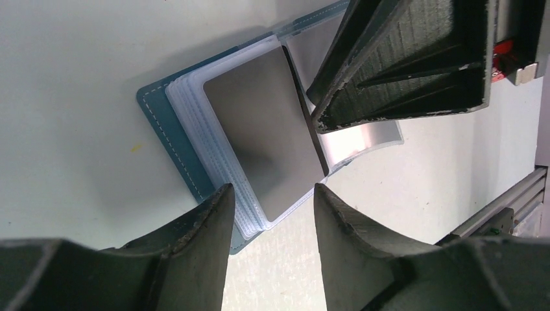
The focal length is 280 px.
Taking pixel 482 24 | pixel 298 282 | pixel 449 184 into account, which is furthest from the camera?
pixel 449 184

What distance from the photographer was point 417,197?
28.1 cm

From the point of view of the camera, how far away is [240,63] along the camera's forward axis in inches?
5.37

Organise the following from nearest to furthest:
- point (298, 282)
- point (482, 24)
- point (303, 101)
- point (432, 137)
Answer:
point (482, 24) < point (303, 101) < point (298, 282) < point (432, 137)

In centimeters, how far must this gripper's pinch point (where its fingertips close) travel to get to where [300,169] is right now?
2.6

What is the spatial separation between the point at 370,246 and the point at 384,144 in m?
0.139

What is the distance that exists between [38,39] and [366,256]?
0.136 meters

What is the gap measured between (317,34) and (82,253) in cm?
16.8

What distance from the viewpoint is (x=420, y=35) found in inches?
4.58

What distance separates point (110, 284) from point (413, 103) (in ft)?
0.467

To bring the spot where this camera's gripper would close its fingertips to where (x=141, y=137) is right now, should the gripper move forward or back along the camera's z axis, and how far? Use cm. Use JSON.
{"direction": "back", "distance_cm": 2.0}

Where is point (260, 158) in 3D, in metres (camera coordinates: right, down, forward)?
(-0.009, 0.001, 0.149)

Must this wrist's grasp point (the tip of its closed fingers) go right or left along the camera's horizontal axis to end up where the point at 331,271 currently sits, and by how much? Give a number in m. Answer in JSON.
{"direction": "right", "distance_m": 0.021}

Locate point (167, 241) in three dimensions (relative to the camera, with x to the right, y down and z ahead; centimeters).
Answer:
(-2.9, 2.3, 7.4)

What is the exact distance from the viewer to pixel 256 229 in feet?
0.516

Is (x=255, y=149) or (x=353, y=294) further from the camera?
(x=255, y=149)

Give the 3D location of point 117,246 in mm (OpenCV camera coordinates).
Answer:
(-74, 42, 129)

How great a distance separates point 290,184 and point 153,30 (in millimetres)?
105

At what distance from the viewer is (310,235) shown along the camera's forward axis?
0.660ft

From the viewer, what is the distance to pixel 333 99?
141mm

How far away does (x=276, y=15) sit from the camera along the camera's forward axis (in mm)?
163

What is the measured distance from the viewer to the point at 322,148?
0.175m

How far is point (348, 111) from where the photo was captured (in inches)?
5.77

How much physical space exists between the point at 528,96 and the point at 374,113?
475 mm

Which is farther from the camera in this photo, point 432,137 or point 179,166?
point 432,137

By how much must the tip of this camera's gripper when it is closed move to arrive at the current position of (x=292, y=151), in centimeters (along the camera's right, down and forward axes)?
(1.1, -2.0, 1.2)

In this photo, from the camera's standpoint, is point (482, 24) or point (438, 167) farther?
point (438, 167)
